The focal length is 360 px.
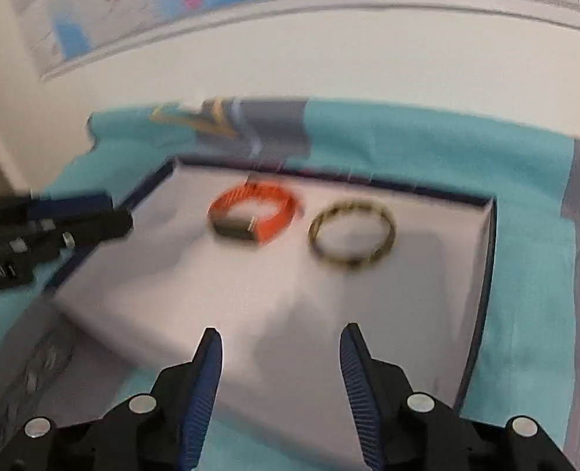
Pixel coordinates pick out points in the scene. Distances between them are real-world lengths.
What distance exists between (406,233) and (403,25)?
0.571 feet

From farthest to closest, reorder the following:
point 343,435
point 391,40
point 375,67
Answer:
point 375,67
point 391,40
point 343,435

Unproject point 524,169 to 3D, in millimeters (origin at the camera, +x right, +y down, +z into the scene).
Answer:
(198, -57, 253)

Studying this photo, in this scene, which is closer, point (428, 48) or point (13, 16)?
point (428, 48)

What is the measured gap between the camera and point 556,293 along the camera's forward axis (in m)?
0.179

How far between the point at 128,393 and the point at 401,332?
17.4cm

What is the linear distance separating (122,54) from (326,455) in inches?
20.80

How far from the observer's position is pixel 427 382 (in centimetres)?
16.8

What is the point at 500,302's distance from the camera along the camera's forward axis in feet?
0.621

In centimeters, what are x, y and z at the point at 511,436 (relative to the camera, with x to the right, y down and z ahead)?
(4.9, 4.3, 5.9)

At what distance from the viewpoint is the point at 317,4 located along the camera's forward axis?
27.3 centimetres

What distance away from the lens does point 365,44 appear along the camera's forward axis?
0.281m

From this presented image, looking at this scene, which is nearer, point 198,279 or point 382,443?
point 382,443

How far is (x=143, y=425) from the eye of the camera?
65 millimetres

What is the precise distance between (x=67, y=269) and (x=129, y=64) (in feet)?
1.087

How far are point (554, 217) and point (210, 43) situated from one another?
0.377 meters

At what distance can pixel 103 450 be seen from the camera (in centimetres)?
5.5

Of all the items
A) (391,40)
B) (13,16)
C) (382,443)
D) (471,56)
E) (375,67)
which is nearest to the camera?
(382,443)

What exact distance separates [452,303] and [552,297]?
0.228ft

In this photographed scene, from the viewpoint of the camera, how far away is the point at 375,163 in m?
0.330

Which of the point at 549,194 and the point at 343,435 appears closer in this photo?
the point at 343,435

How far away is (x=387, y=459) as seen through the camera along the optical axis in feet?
0.204

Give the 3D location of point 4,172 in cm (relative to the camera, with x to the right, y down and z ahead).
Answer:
(-112.7, -26.3, 107.7)
